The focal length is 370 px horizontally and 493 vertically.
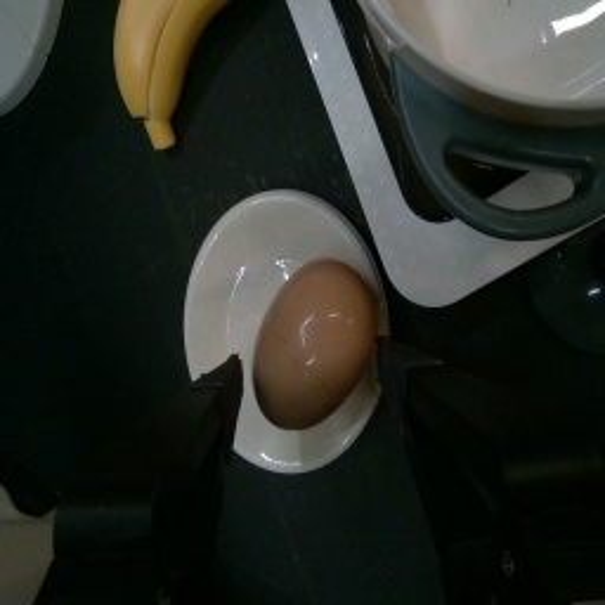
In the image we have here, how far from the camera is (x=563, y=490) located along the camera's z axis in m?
0.071

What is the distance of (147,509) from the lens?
0.069 metres

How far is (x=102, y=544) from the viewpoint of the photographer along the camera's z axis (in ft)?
0.226
